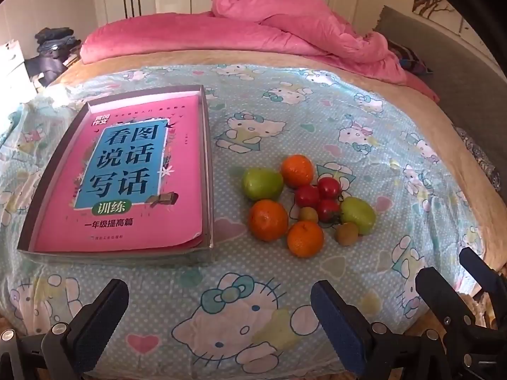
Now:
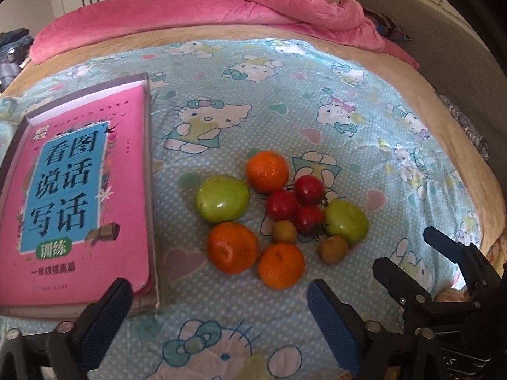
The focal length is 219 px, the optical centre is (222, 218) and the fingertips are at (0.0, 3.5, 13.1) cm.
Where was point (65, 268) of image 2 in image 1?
[122, 222]
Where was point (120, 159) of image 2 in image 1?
[180, 147]
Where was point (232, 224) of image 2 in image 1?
[270, 201]
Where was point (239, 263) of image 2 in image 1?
[273, 230]
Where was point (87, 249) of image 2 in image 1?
[146, 209]
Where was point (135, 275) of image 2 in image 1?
[189, 231]
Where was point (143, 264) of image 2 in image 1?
[197, 223]
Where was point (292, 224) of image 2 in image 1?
[315, 211]
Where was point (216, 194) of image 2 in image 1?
[259, 178]
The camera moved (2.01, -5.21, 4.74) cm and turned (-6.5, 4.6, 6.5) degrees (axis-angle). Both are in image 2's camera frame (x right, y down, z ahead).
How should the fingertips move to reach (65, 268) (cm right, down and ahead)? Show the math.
In image 1: (122, 222)
Lens distortion: too large to triangulate
Depth ~ 16.0 cm
Right of the camera ~ -14.5 cm
Down from the camera ~ 4.6 cm
Offset = (right, down, depth) - fingertips = (-14.5, 4.6, 16.0) - (0.0, 3.5, 13.1) = (-14.5, 1.1, 2.9) cm
Would the fingertips close on that exact spot? no
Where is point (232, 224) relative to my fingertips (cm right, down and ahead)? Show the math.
In image 1: (270, 201)
Lens distortion: small
Without the rotation = (270, 201) rotated by (6.5, -4.6, -6.5) degrees = (249, 172)
Disparity in y = 172 - 224 = -52 px
Pixels from centre = 172 - 218 = -46 px
Depth = (focal length * move down - pixels from centre * move ahead) / disparity = (219 * (-5.21) - (-46) * 4.74) / (-52) = (-1140.99 - (-218.04)) / (-52) = -922.95 / (-52) = 17.7 cm
Right of the camera = (x - centre x) * depth / focal length = (232 - 222) * 17.7 / 219 = 0.8 cm
Down from the camera = (y - centre y) * depth / focal length = (224 - 218) * 17.7 / 219 = 0.5 cm
Offset = (right, down, depth) - fingertips = (0.8, 0.5, 17.7) - (0.0, 3.5, 13.1) = (0.8, -3.0, 4.6) cm
Would the fingertips close on that exact spot? no
